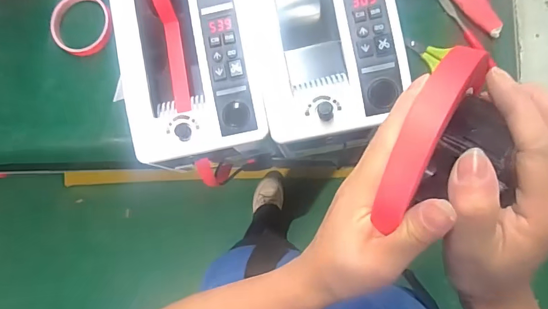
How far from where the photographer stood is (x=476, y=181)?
0.645 feet

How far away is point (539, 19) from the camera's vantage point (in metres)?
0.489

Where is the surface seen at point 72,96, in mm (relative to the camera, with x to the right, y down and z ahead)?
(-283, -82, 541)

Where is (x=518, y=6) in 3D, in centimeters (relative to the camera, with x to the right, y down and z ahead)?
(29.0, -17.7, 49.5)

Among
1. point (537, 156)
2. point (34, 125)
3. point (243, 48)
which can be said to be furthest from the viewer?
point (34, 125)

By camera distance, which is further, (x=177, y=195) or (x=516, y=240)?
(x=177, y=195)

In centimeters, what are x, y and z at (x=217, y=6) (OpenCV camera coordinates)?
(-5.5, -14.3, 38.2)

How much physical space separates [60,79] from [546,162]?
1.813ft

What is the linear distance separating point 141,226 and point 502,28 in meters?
1.408

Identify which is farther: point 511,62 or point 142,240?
point 142,240

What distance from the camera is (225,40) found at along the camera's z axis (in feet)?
1.235

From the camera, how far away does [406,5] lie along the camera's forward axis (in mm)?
511

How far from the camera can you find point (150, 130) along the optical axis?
1.238 feet

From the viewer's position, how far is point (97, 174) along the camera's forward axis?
4.394ft

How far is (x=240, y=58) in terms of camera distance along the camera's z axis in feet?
1.223

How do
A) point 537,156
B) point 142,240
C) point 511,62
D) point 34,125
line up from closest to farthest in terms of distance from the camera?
1. point 537,156
2. point 511,62
3. point 34,125
4. point 142,240

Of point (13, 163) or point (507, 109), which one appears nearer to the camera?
point (507, 109)

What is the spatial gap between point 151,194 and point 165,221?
0.448 feet

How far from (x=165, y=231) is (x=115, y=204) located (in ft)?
0.842

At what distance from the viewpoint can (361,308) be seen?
0.365m

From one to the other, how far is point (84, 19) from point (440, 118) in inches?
20.23

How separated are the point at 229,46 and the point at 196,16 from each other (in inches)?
1.81

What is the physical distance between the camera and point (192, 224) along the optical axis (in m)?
1.671
